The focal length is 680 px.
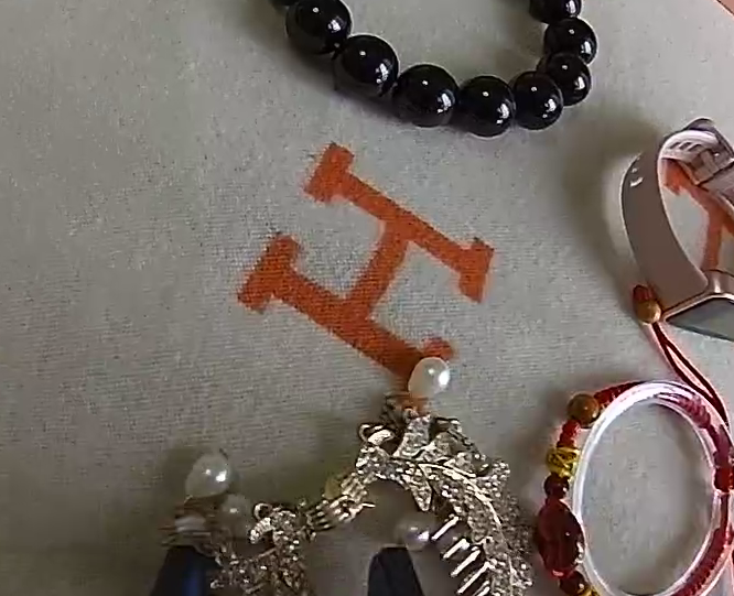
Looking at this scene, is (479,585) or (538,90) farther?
(538,90)

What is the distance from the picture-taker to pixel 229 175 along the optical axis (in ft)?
0.468

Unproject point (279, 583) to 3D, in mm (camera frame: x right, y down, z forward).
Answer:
(-16, 54, 119)

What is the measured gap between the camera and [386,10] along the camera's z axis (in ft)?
0.559

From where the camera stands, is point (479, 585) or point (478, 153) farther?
point (478, 153)

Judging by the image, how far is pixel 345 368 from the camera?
13.9 centimetres

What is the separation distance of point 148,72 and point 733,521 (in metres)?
0.182

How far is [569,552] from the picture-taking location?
0.135 m

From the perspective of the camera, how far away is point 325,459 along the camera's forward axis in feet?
0.433

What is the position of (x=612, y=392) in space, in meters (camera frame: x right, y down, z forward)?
(0.058, 0.021, 0.152)

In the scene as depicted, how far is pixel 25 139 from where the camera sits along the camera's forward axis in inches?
5.16

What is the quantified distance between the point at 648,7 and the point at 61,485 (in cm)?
23.2

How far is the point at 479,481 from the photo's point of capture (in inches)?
5.47

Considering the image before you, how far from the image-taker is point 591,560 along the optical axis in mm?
145

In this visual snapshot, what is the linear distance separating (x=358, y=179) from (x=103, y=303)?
0.062 meters

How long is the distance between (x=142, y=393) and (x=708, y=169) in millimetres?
169

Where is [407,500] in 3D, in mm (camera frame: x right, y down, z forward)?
(9, 41, 133)

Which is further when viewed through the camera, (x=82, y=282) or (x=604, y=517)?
(x=604, y=517)

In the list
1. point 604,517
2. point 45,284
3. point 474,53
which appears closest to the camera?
point 45,284

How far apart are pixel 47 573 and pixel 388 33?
0.149 m

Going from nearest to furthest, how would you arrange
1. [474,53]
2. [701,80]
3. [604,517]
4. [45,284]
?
[45,284] < [604,517] < [474,53] < [701,80]

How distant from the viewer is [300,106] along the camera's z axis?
0.153m
